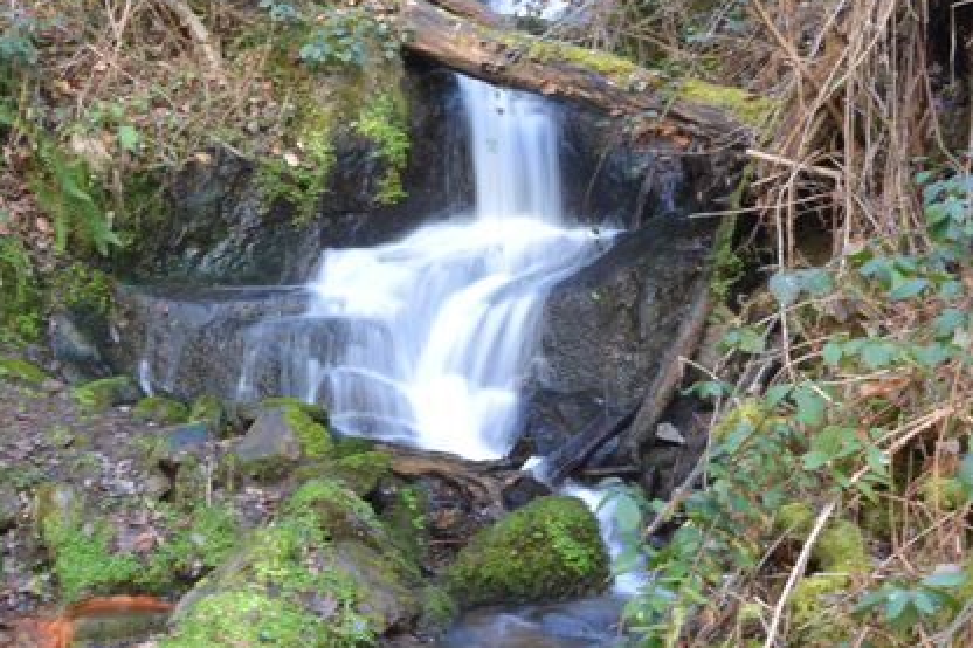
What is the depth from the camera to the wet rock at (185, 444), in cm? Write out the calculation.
Edge pixels: (159, 451), (210, 429)
Real span across the line of sight: about 28.2 cm
Span in pixels = sqrt((210 - 159)^2 + (451 - 429)^2) = 56 px
Focal length: about 1290 px
Depth = focal length * real span / span in pixels = 1290 * 28.2 / 56 = 649.6 cm
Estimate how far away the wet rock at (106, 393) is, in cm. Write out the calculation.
Edge pixels: (73, 397), (137, 387)
Real span across the line of sight: about 35.7 cm
Span in pixels = sqrt((137 - 73)^2 + (397 - 387)^2) = 65 px
Depth = focal length * real span / span in pixels = 1290 * 35.7 / 65 = 708.5 cm
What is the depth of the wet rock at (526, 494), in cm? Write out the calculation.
Edge pixels: (504, 508), (549, 487)
Real span across the line of sight: about 26.9 cm
Span in pixels = sqrt((549 - 504)^2 + (508 - 487)^2) = 50 px
Depth = focal length * real span / span in pixels = 1290 * 26.9 / 50 = 694.0 cm
